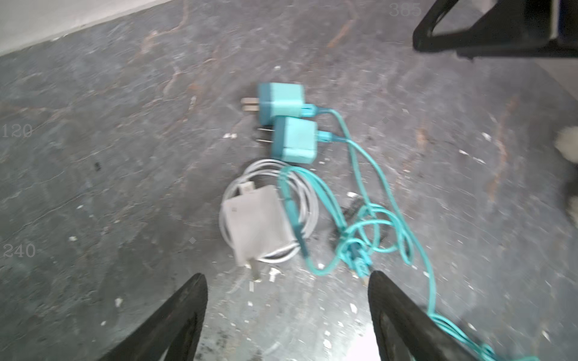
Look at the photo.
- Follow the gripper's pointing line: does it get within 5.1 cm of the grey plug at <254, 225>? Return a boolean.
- True
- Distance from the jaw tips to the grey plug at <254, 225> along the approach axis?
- Approximately 7.2 cm
